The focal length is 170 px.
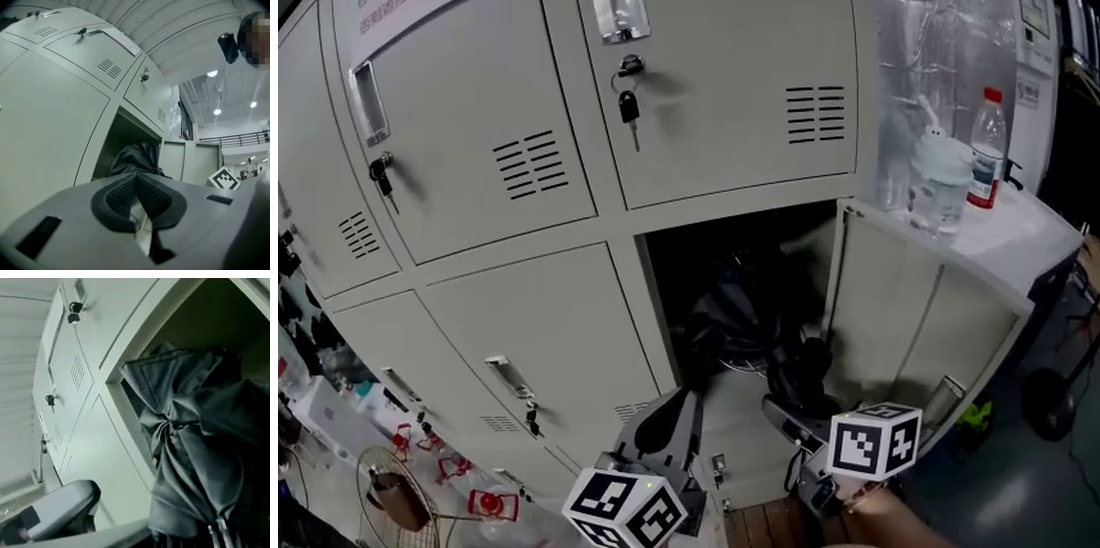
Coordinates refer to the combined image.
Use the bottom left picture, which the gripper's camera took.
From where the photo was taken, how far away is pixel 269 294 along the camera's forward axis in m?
0.11

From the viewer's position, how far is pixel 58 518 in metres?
0.15

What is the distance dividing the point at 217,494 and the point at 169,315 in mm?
235

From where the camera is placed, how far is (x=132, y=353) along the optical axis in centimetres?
27.4

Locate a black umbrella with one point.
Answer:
(208,435)

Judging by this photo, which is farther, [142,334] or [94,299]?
[94,299]

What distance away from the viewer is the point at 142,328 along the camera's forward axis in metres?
0.24

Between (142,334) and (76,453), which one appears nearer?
(142,334)

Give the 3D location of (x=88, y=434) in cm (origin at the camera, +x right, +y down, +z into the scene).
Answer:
(-10.8, 4.6, 40.7)

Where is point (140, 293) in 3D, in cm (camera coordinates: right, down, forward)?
(-0.4, -17.1, 23.1)

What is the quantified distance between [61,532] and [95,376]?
261mm

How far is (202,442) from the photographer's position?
0.271ft

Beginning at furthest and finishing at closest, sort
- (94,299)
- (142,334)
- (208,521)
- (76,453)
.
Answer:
(76,453), (94,299), (142,334), (208,521)

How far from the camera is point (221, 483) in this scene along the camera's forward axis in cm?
6.9

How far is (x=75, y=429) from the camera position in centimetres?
46.7

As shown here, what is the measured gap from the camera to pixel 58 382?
531mm

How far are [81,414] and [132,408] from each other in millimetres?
170

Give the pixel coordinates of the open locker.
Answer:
[258, 330]
